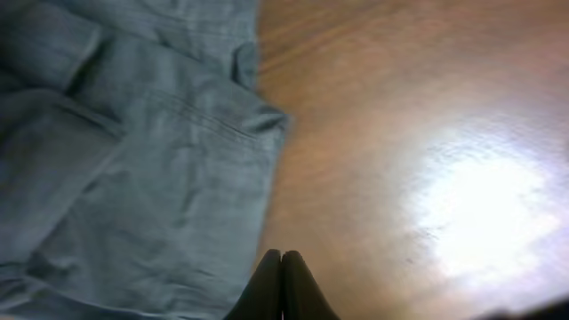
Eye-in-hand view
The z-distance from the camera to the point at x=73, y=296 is 25.7 cm.
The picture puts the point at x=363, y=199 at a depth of 25.9 cm.
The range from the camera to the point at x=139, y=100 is 24.3 cm.
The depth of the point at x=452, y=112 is 24.5 cm.
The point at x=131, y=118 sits 24.5 cm from the camera.
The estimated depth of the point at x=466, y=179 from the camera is 25.5 cm.
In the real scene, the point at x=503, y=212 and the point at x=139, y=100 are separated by 33.7 cm, point to point.
